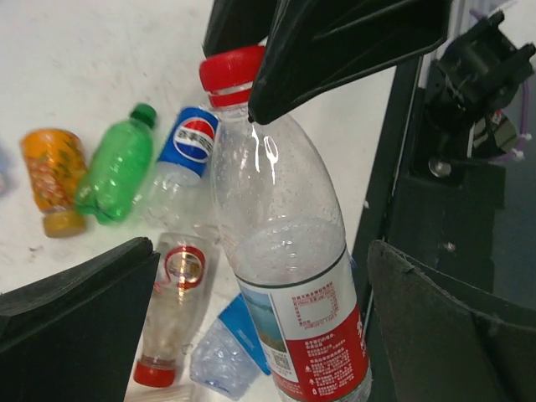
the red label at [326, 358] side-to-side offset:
3.4 centimetres right
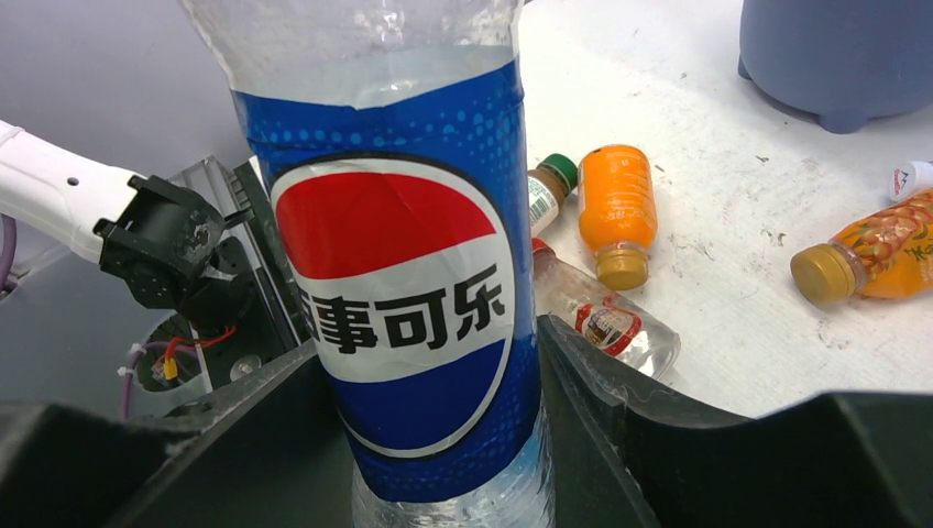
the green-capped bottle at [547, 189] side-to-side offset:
7.8 centimetres right
